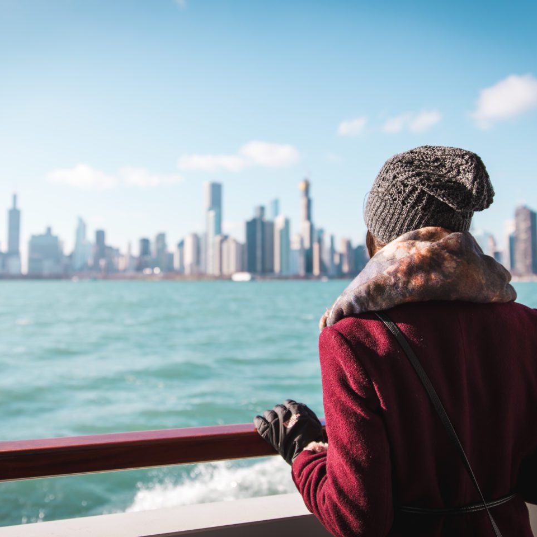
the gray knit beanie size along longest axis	226 mm
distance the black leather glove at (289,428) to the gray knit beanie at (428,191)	581 mm
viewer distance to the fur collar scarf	1031 mm
